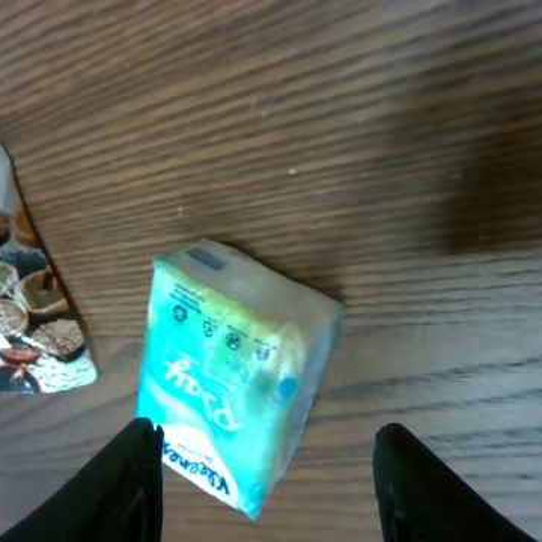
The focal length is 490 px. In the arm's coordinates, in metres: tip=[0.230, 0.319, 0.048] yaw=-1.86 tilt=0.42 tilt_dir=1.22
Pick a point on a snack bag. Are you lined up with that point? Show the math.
Snack bag: at (241, 331)
Where the gripper would land: (360, 320)
Error right in the picture: about -0.025 m
Error up in the picture: about 0.005 m, ignoring height (the point only appears below the landing spot because of the viewpoint)
Picture right, in the arm's axes = (cos(yaw), sin(yaw)) = (cos(-1.86), sin(-1.86)) = (-0.285, -0.958)
Picture up, in the arm's axes = (-sin(yaw), cos(yaw)) = (0.958, -0.285)
Move = error right * picture right + error up * picture up = -0.025 * (-0.285, -0.958) + 0.005 * (0.958, -0.285) = (0.012, 0.023) m
Goal = tip + move = (0.230, 0.319) + (0.012, 0.023) = (0.242, 0.342) m
Distance to move = sqrt(0.012^2 + 0.023^2) = 0.026 m
Lined up (within 0.02 m)? 0.026 >= 0.02, so no
